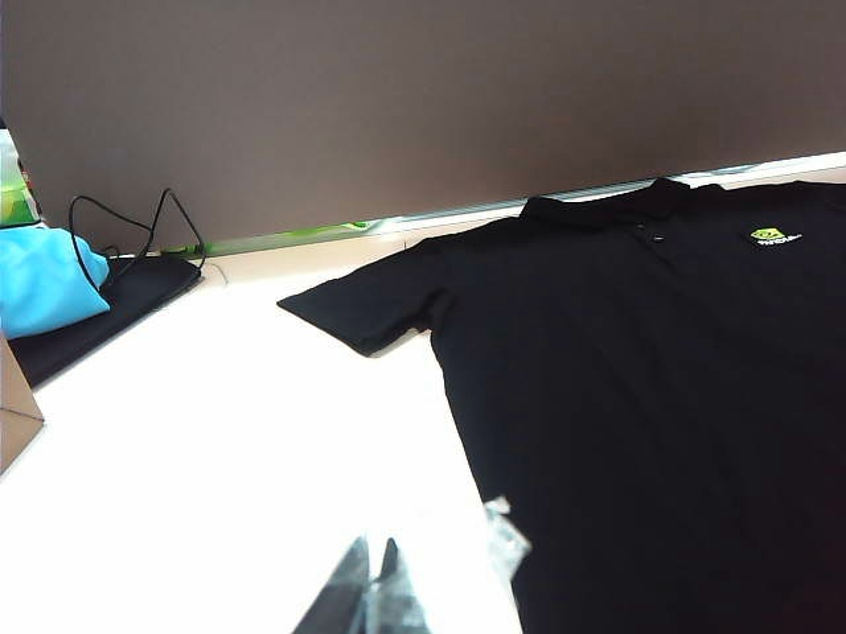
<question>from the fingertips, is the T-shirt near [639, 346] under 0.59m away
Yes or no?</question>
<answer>Yes</answer>
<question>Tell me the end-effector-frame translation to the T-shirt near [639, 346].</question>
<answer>0.159m to the right, 0.156m down, 0.318m forward</answer>
